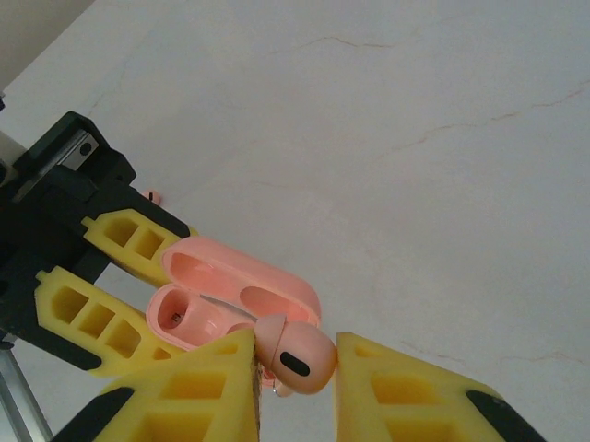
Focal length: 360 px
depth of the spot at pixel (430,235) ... 0.244 metres
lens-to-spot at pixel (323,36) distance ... 0.356 metres
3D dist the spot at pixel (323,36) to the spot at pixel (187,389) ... 0.361 metres
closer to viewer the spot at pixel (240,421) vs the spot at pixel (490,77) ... the spot at pixel (240,421)
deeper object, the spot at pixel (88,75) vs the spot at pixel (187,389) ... the spot at pixel (88,75)
